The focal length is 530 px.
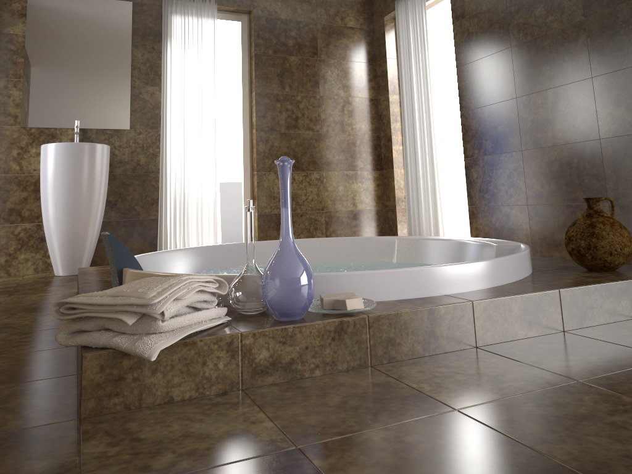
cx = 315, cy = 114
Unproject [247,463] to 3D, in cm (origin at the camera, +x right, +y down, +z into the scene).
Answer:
(-11, 56, 85)

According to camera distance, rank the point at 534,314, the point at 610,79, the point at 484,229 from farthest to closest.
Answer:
the point at 484,229 > the point at 610,79 > the point at 534,314

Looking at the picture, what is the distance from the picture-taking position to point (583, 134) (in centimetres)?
311

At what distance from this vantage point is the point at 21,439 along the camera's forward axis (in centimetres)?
98

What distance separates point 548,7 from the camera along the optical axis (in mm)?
3379

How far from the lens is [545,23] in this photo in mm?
3392

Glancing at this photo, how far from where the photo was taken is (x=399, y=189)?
16.2 feet

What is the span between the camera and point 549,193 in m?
3.32

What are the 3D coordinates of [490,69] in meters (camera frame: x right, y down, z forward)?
(1.25, -0.32, 3.84)

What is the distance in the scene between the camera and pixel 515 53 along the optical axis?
3.62 meters

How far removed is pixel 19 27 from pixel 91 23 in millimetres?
513

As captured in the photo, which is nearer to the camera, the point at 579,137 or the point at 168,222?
the point at 579,137

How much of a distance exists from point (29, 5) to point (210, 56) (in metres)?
1.43

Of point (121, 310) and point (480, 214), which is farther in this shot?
point (480, 214)

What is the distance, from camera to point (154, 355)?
1.08 meters

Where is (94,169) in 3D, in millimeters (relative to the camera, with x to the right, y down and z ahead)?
(-1551, 386, 3739)

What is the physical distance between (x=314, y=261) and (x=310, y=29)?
257 centimetres

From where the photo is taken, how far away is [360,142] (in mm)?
5104

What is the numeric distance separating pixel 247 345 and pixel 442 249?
1793 millimetres

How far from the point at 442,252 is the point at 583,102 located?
124 centimetres

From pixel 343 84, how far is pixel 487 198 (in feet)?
6.08

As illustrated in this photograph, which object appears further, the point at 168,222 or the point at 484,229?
the point at 168,222

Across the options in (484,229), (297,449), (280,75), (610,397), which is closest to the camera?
(297,449)
